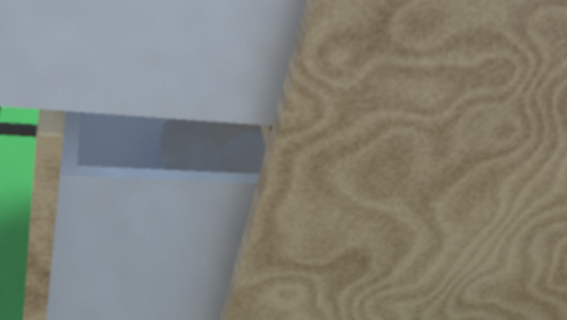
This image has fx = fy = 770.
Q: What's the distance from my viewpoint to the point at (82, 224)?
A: 17 in
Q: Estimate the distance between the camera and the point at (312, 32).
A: 14 in
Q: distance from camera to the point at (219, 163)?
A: 24 in
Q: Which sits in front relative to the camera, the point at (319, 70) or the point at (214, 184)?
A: The point at (319, 70)
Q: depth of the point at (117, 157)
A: 23 in
